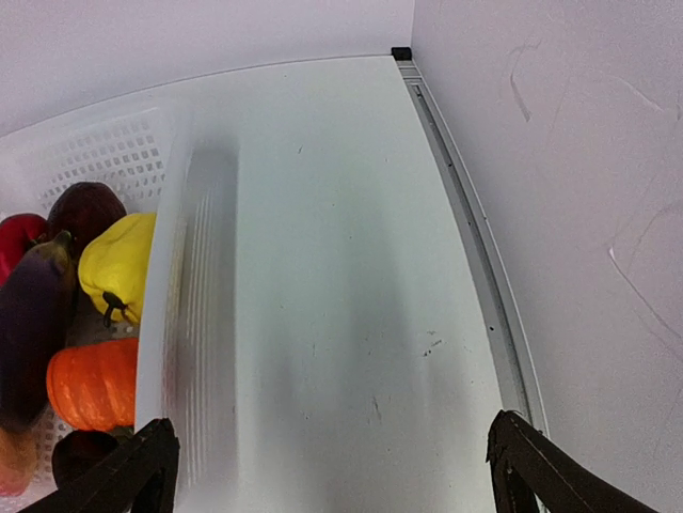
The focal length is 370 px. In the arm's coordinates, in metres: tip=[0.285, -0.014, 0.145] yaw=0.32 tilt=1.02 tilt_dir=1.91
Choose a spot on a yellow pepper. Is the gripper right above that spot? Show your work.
Yellow pepper: pixel (112, 266)
Going straight down, the gripper lands at: (341, 454)
Offset right in the picture ≈ -0.152 m
Offset up in the picture ≈ 0.107 m
Picture right, in the arm's axes = (cos(yaw), sin(yaw)) = (cos(0.32), sin(0.32)) = (0.949, 0.315)
Picture up, in the arm's axes = (-sin(yaw), cos(yaw)) = (-0.315, 0.949)
Move = offset right × picture right + offset up × picture up = -0.152 × (0.949, 0.315) + 0.107 × (-0.315, 0.949) = (-0.178, 0.054) m
Goal = tip + move = (0.285, -0.014) + (-0.178, 0.054) = (0.107, 0.040) m
Length of the move = √((-0.178)² + 0.054²) = 0.186 m
Lined up (within 0.02 m)? 0.186 ≥ 0.02, so no
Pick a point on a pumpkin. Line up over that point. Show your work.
Pumpkin: pixel (91, 378)
Going straight down, the gripper lands at: (341, 454)
Offset right in the picture ≈ -0.145 m
Offset up in the picture ≈ 0.029 m
Picture right, in the arm's axes = (cos(yaw), sin(yaw)) = (cos(0.32), sin(0.32)) = (0.949, 0.315)
Picture up, in the arm's axes = (-sin(yaw), cos(yaw)) = (-0.315, 0.949)
Move = offset right × picture right + offset up × picture up = -0.145 × (0.949, 0.315) + 0.029 × (-0.315, 0.949) = (-0.147, -0.018) m
Goal = tip + move = (0.285, -0.014) + (-0.147, -0.018) = (0.138, -0.032) m
Length of the move = √((-0.147)² + (-0.018)²) = 0.148 m
Lined up before moving (within 0.02 m)? 0.148 ≥ 0.02, so no
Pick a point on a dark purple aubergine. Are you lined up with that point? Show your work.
Dark purple aubergine: pixel (36, 294)
Going straight down, the gripper lands at: (341, 454)
Offset right in the picture ≈ -0.199 m
Offset up in the picture ≈ 0.076 m
Picture right, in the arm's axes = (cos(yaw), sin(yaw)) = (cos(0.32), sin(0.32)) = (0.949, 0.315)
Picture up, in the arm's axes = (-sin(yaw), cos(yaw)) = (-0.315, 0.949)
Move = offset right × picture right + offset up × picture up = -0.199 × (0.949, 0.315) + 0.076 × (-0.315, 0.949) = (-0.213, 0.009) m
Goal = tip + move = (0.285, -0.014) + (-0.213, 0.009) = (0.072, -0.005) m
Length of the move = √((-0.213)² + 0.009²) = 0.213 m
Lined up (within 0.02 m)? 0.213 ≥ 0.02, so no
